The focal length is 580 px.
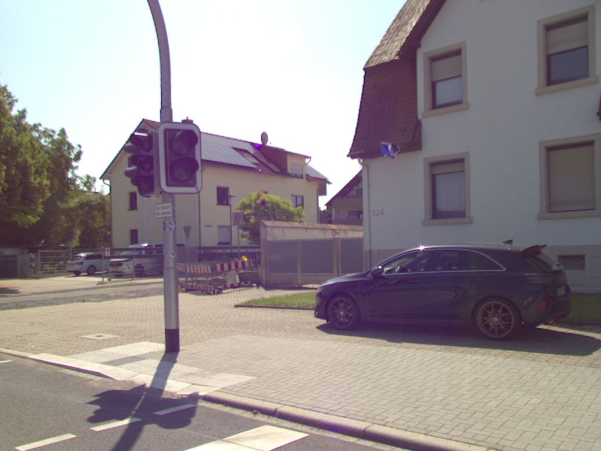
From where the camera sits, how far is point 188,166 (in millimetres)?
8370

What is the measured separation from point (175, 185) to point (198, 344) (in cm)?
266

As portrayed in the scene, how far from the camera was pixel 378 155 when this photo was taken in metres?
18.2

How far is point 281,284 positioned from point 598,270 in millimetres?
11883

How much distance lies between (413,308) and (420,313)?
0.47ft

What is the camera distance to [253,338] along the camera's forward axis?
9.71 meters

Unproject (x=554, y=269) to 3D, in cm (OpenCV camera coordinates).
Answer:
(362, 62, 858)

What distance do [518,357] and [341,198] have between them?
67.9 m

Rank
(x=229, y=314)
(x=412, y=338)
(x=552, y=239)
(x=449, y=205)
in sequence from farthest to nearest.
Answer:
(x=449, y=205) > (x=552, y=239) > (x=229, y=314) > (x=412, y=338)

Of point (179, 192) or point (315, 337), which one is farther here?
point (315, 337)

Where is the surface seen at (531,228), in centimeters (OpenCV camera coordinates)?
(594, 8, 1542)

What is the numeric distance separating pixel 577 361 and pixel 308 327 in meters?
4.93

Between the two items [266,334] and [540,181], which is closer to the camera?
[266,334]

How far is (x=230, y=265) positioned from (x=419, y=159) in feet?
36.1

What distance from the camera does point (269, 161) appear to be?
2000 inches

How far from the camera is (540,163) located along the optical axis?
1532cm

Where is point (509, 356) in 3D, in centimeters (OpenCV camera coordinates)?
(262, 161, 742)

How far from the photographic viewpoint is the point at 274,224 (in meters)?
22.9

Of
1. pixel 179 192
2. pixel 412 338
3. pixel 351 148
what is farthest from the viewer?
pixel 351 148

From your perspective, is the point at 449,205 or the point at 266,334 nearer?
the point at 266,334

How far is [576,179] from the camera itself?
48.9 feet

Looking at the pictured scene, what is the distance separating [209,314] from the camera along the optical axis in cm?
1353

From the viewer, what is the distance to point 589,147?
14773 mm
